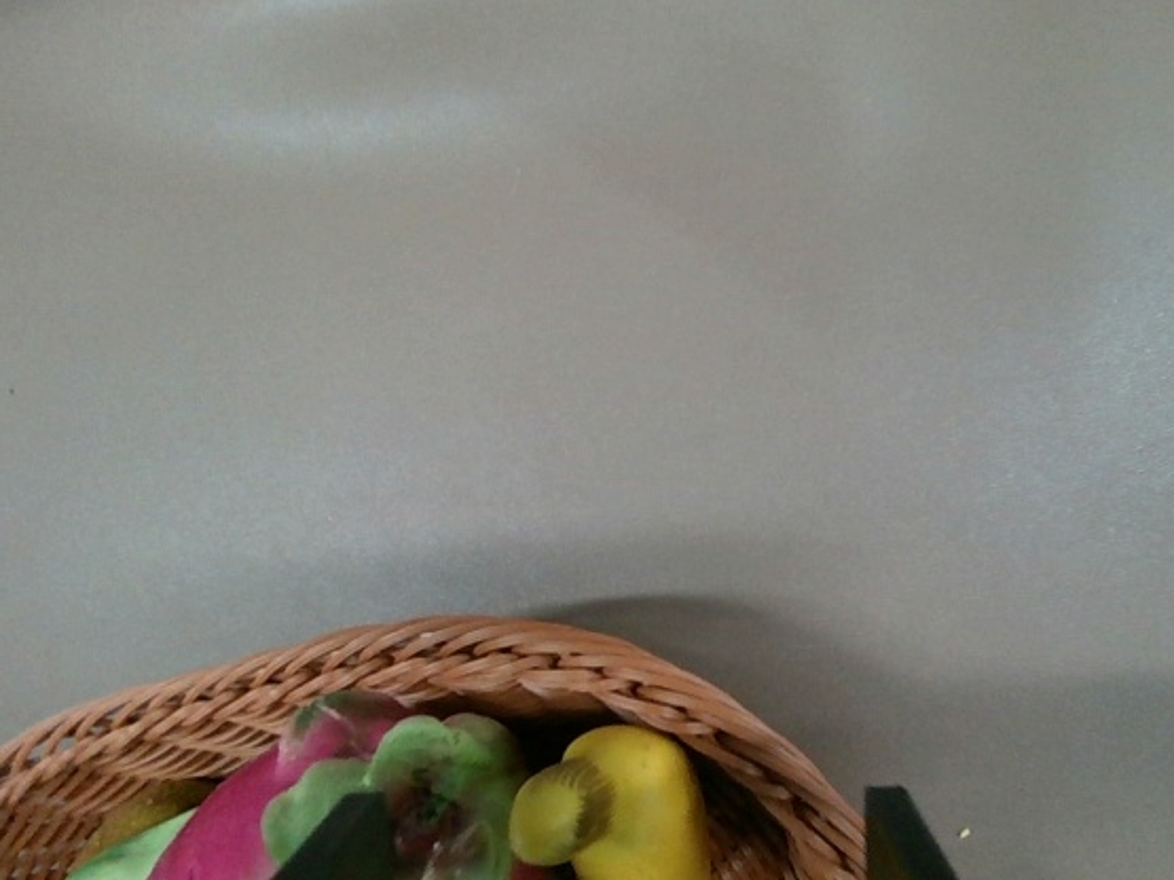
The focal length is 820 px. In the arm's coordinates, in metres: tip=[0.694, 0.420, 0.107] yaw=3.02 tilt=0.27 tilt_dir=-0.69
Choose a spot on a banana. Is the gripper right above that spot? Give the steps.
Banana: pixel (618, 811)
Going straight down, the gripper lands at: (672, 756)
Error right in the image ≈ -0.010 m
Error up in the image ≈ -0.010 m
Image right, in the arm's axes = (cos(yaw), sin(yaw)) = (cos(3.02), sin(3.02)) = (-0.993, 0.121)
Image up, in the arm's axes = (-sin(yaw), cos(yaw)) = (-0.121, -0.993)
Move = error right × image right + error up × image up = -0.010 × (-0.993, 0.121) + (-0.010) × (-0.121, -0.993) = (0.011, 0.009) m
Target = tip + move = (0.694, 0.420) + (0.011, 0.009) = (0.705, 0.429) m
Length of the move = √(0.011² + 0.009²) = 0.014 m
Lined up (within 0.02 m)? 0.014 < 0.02, so yes
